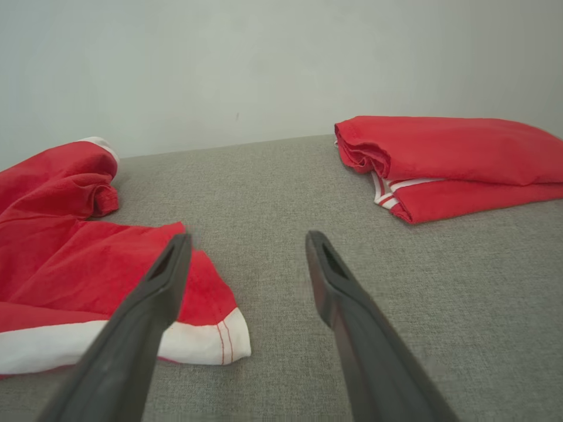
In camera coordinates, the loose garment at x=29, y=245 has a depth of 204 mm.
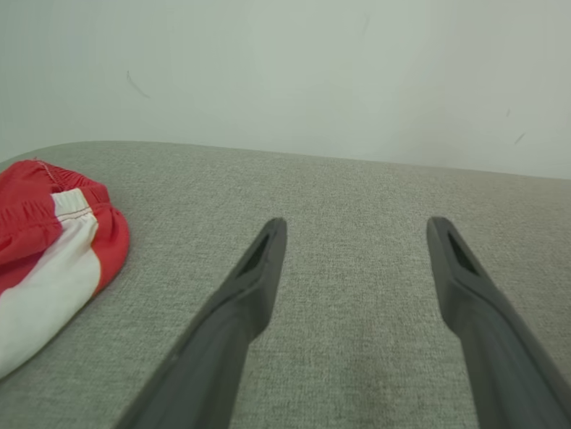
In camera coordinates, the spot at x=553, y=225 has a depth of 237 mm.
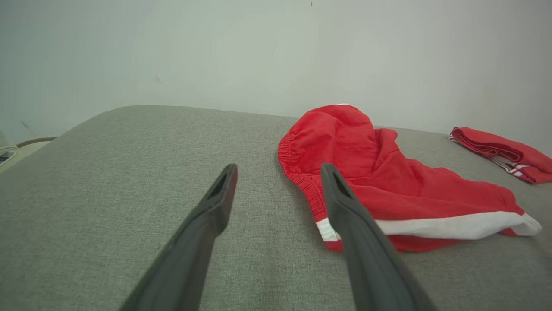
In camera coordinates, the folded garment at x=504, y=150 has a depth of 357 mm.
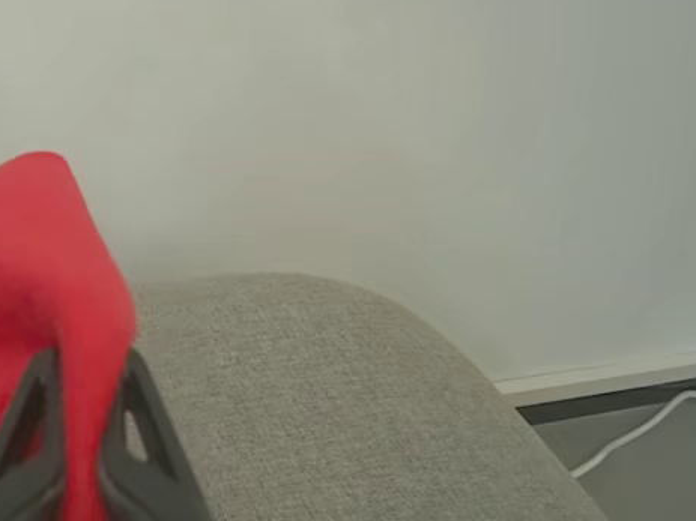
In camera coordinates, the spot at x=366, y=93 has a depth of 472 mm.
